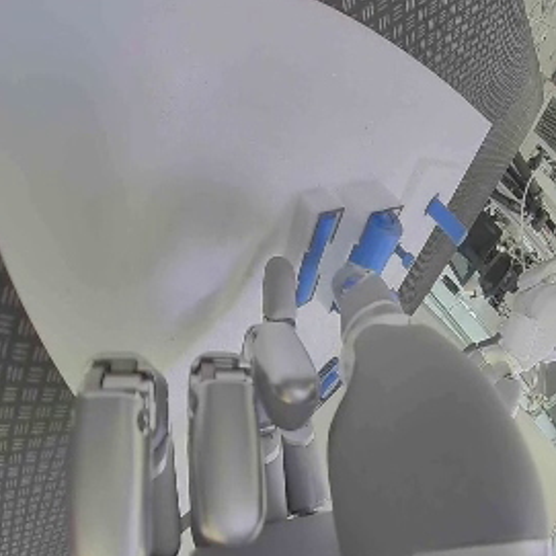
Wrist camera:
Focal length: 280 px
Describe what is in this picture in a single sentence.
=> A grey robotic hand reaches toward white blocks with blue parts on a pale surface, with a cluttered room in the background.
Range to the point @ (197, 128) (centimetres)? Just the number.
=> 8.3
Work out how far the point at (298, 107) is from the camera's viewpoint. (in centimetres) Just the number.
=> 10.2
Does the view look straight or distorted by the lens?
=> Distorted, with curved edges
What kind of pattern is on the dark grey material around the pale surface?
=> Groups of short lines
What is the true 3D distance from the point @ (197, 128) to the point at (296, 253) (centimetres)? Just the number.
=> 7.6
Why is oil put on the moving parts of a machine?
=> Oil reduces friction so the parts move smoothly and wear less.
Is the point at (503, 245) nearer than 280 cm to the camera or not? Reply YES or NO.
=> YES.
